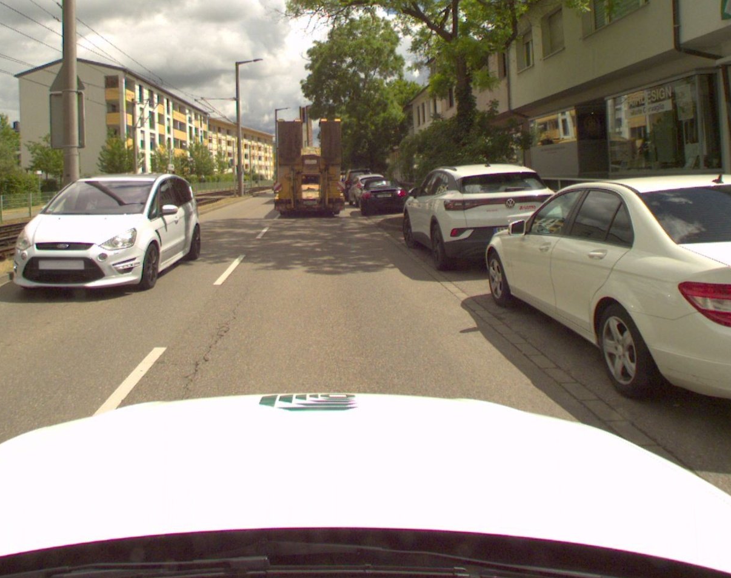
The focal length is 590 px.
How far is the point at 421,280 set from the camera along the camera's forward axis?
866 centimetres

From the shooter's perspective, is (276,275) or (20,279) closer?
(20,279)

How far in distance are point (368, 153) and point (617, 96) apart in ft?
101

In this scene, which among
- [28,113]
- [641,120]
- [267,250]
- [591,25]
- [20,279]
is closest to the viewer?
[20,279]

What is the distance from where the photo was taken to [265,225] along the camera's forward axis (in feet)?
57.6

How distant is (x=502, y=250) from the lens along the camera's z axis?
673cm

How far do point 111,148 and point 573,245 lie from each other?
2190 inches

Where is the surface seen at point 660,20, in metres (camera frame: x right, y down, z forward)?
(6.24, -5.63, 12.47)

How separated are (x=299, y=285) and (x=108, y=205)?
352 cm

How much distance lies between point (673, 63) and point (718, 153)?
2504 mm

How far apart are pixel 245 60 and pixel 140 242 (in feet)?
116

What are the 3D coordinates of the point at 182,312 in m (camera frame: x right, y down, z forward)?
(-2.14, 0.26, 6.73)

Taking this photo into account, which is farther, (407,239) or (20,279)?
(407,239)

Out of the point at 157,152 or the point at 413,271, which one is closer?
the point at 413,271

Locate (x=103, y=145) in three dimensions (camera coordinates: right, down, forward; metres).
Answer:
(-29.01, -15.16, 60.20)

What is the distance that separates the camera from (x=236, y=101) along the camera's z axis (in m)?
39.3

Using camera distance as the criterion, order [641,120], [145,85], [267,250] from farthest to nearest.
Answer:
[145,85], [641,120], [267,250]

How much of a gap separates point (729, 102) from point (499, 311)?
9.03m

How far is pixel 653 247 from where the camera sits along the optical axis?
400 cm

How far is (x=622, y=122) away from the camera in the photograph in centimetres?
1636

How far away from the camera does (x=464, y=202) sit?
28.4 ft

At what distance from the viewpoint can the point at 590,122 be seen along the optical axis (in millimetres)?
18113

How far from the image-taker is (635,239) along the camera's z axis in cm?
417
